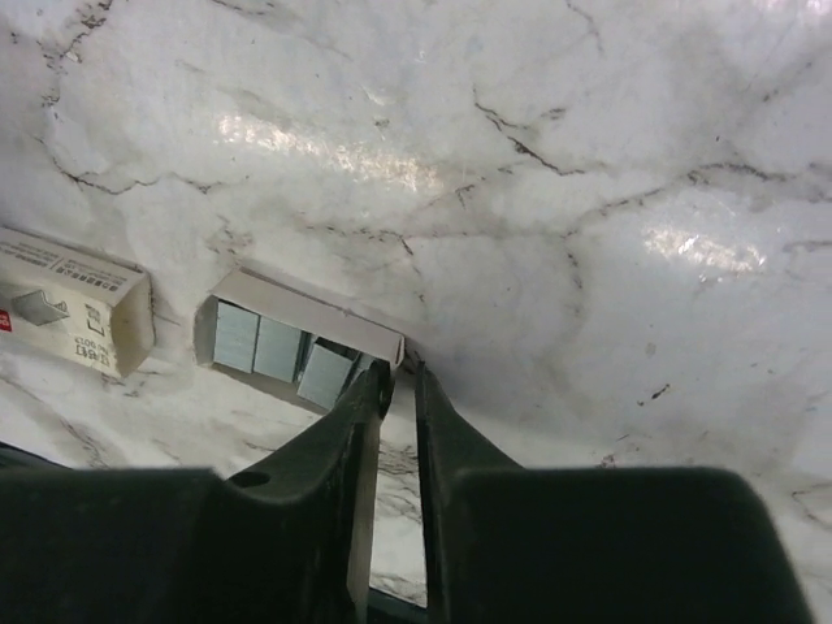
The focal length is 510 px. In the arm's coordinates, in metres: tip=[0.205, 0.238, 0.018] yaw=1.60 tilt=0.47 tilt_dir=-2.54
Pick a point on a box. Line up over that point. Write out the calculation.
Box: at (73, 304)
Where the gripper would land: (404, 370)
Error right in the picture ~ -0.101 m
Error up in the picture ~ 0.018 m
Picture right, in the arm's axes = (cos(yaw), sin(yaw)) = (cos(1.60), sin(1.60)) = (-0.029, 1.000)
Picture up, in the arm's axes = (-sin(yaw), cos(yaw)) = (-1.000, -0.029)
Move = error right * picture right + error up * picture up = -0.101 * (-0.029, 1.000) + 0.018 * (-1.000, -0.029) = (-0.015, -0.102) m
Goal = tip + move = (0.205, 0.238) + (-0.015, -0.102) = (0.190, 0.136) m
Distance to move = sqrt((-0.015)**2 + (-0.102)**2) = 0.103 m
Already lined up (within 0.02 m)? 0.103 >= 0.02, so no
